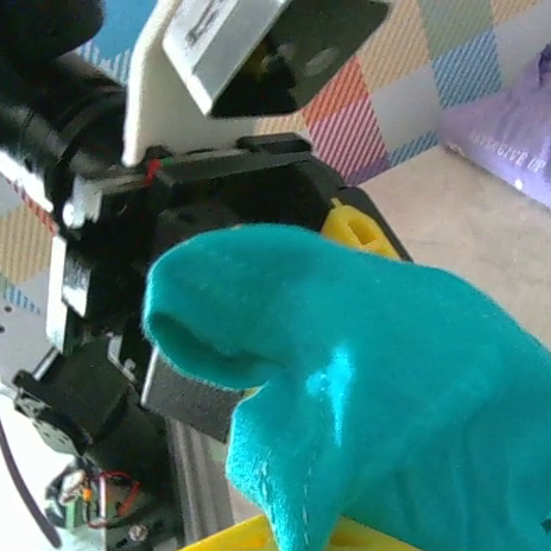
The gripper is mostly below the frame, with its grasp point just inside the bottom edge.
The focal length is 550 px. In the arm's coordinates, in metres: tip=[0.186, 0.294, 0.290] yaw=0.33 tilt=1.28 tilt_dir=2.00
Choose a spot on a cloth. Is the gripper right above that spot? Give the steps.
Cloth: pixel (410, 414)
Going straight down, the gripper lands at: (299, 543)
Gap right in the picture ≈ 0.023 m
Gap up in the picture ≈ 0.010 m
Picture right, in the arm's axes = (cos(yaw), sin(yaw)) = (cos(0.33), sin(0.33)) = (0.946, 0.324)
Picture up, in the arm's axes = (-sin(yaw), cos(yaw)) = (-0.324, 0.946)
Move = gap right · picture right + gap up · picture up = 0.023 · (0.946, 0.324) + 0.010 · (-0.324, 0.946) = (0.019, 0.017) m
New position = tip + move = (0.186, 0.294) + (0.019, 0.017) = (0.205, 0.311) m
Length of the move = √(0.019² + 0.017²) = 0.025 m
Lined up (within 0.02 m)? 0.025 ≥ 0.02, so no
